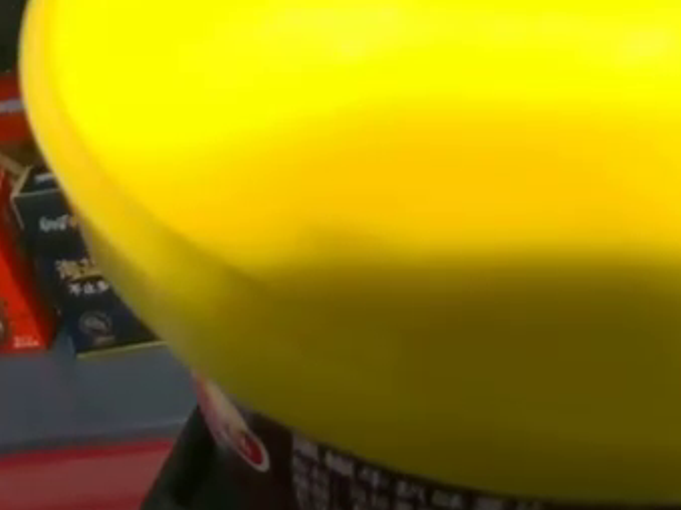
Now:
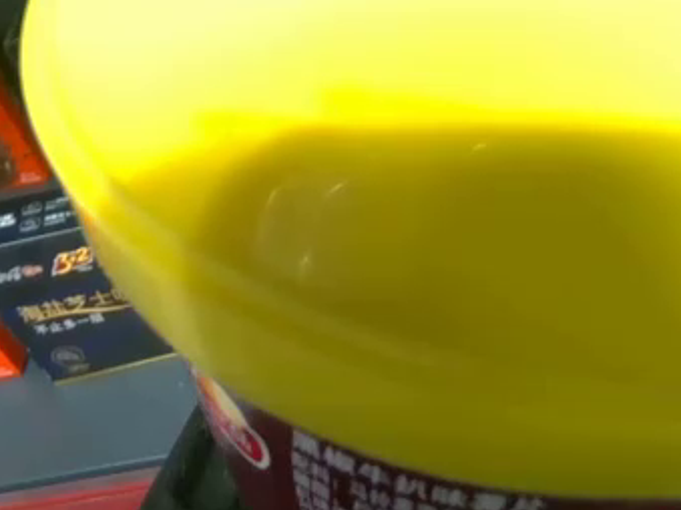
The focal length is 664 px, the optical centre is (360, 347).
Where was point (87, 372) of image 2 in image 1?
[111, 346]
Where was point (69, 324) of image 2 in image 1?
[102, 286]
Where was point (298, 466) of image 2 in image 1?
on the gripper
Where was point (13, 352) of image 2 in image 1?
[42, 319]
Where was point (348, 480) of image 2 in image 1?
on the gripper
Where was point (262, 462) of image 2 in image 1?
on the gripper
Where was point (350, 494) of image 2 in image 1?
on the gripper
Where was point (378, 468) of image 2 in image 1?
on the gripper
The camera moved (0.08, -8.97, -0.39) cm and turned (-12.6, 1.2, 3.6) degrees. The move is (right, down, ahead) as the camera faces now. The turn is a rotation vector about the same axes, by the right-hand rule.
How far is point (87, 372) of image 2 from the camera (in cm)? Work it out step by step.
Same point in image 1: (111, 346)
Lens distortion: small
With the camera's turn undone = (111, 346) rotated by (12.6, -1.2, -3.6) degrees = (85, 214)
Parallax in y = 214 - 372 = -158 px
Pixels from centre = 214 - 347 = -133 px
Depth = (focal length * move down - pixels from centre * move ahead) / parallax = (664 * (-8.97) - (-133) * (-0.39)) / (-158) = (-5956.08 - 51.87) / (-158) = -6007.95 / (-158) = 38.0 cm
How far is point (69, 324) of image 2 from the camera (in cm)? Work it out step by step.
Same point in image 1: (102, 286)
Lens distortion: small
With the camera's turn undone = (102, 286) rotated by (12.6, -1.2, -3.6) degrees = (66, 150)
Parallax in y = 150 - 324 = -174 px
Pixels from centre = 150 - 347 = -197 px
Depth = (focal length * move down - pixels from centre * move ahead) / parallax = (664 * (-8.97) - (-197) * (-0.39)) / (-174) = (-5956.08 - 76.83) / (-174) = -6032.91 / (-174) = 34.7 cm
